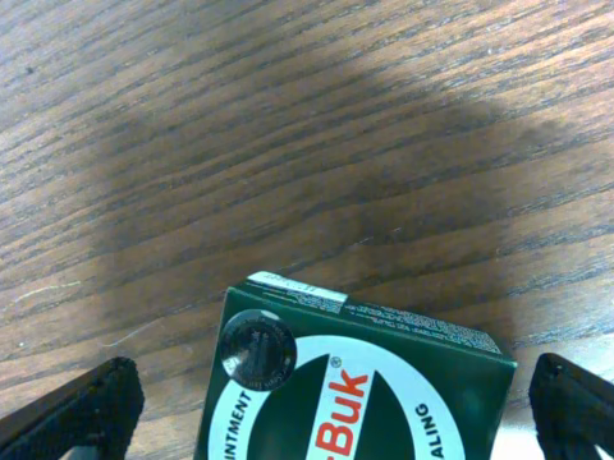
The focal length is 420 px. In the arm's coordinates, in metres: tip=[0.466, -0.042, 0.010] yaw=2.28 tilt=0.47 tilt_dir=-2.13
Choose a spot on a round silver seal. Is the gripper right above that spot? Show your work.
Round silver seal: pixel (259, 348)
Where the gripper would land: (322, 378)
Offset right in the picture ≈ -0.012 m
Offset up in the picture ≈ 0.009 m
Picture right, in the arm's axes = (cos(yaw), sin(yaw)) = (cos(2.28), sin(2.28)) = (-0.651, 0.759)
Picture up, in the arm's axes = (-sin(yaw), cos(yaw)) = (-0.759, -0.651)
Move = offset right · picture right + offset up · picture up = -0.012 · (-0.651, 0.759) + 0.009 · (-0.759, -0.651) = (0.001, -0.015) m
New position = tip + move = (0.466, -0.042) + (0.001, -0.015) = (0.467, -0.057) m
Length of the move = √(0.001² + (-0.015)²) = 0.015 m
Lined up (within 0.02 m)? 0.015 < 0.02, so yes
